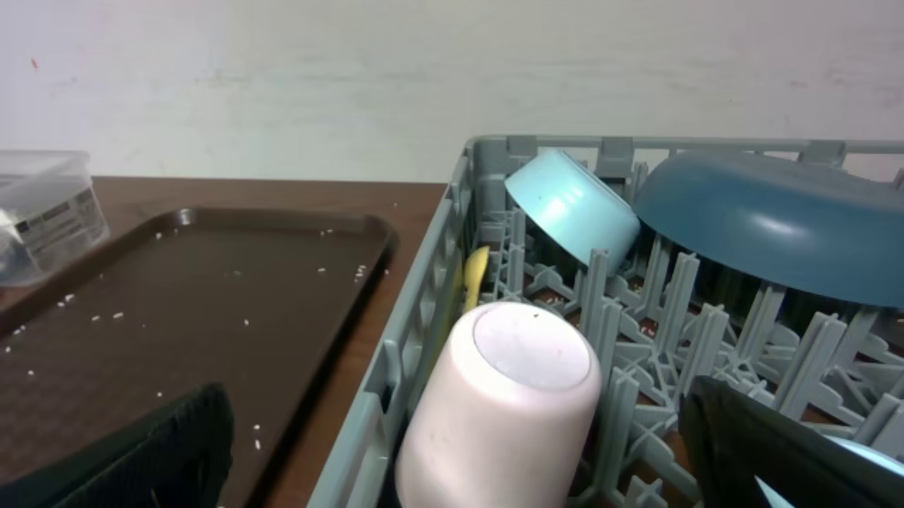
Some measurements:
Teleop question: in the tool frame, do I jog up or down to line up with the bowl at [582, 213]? Go down.
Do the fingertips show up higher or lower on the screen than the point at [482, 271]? The fingertips are lower in the 2D image.
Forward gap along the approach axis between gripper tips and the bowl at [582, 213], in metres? 0.240 metres in the pointing direction.
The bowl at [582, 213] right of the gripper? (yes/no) Yes
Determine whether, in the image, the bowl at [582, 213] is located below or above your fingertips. The bowl at [582, 213] appears above the fingertips in the image.
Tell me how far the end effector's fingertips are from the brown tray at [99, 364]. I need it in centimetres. About 36.9 centimetres from the brown tray at [99, 364].
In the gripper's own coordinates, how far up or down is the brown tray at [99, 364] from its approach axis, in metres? Move 0.151 metres down.
